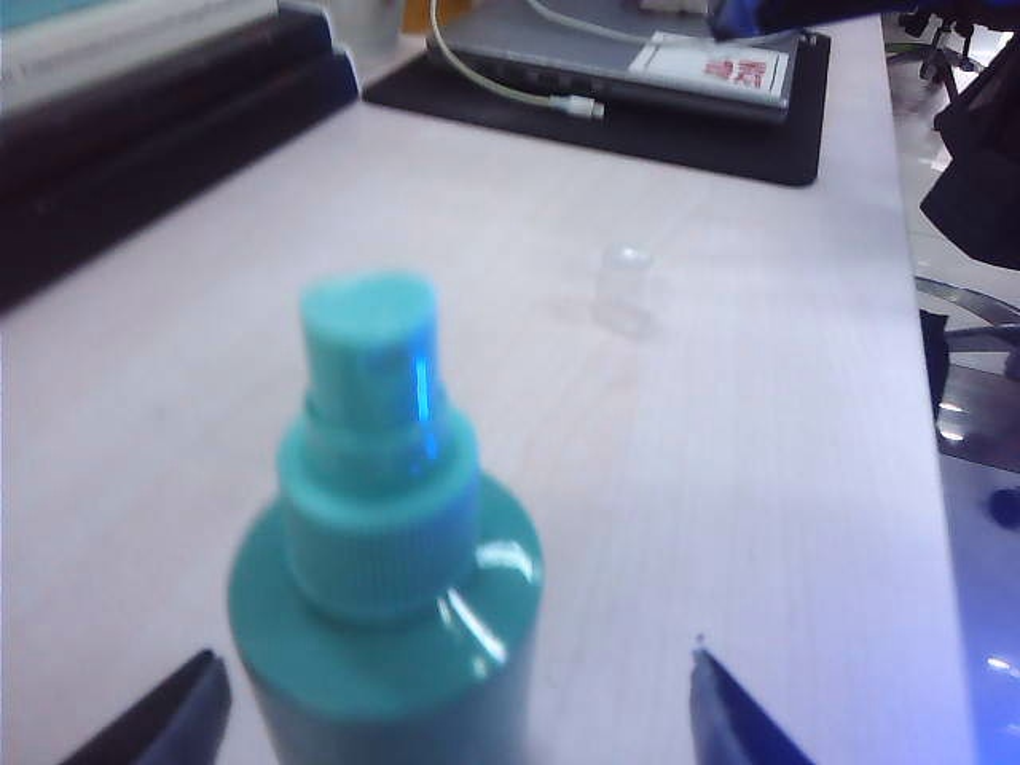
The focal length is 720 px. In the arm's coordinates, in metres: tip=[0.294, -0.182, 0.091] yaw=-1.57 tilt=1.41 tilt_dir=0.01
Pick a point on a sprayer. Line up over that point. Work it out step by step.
Sprayer: pixel (383, 590)
Where the gripper would land: (452, 674)
Error right in the image: about -0.007 m
Error up in the image: about 0.003 m
Image right, in the arm's axes = (cos(yaw), sin(yaw)) = (cos(-1.57), sin(-1.57)) = (0.001, -1.000)
Image up, in the arm's axes = (-sin(yaw), cos(yaw)) = (1.000, 0.001)
Move = error right * image right + error up * image up = -0.007 * (0.001, -1.000) + 0.003 * (1.000, 0.001) = (0.003, 0.007) m
Goal = tip + move = (0.294, -0.182) + (0.003, 0.007) = (0.297, -0.175) m
Distance to move = sqrt(0.003^2 + 0.007^2) = 0.008 m
Lined up before the move (within 0.02 m)? 0.008 < 0.02, so yes
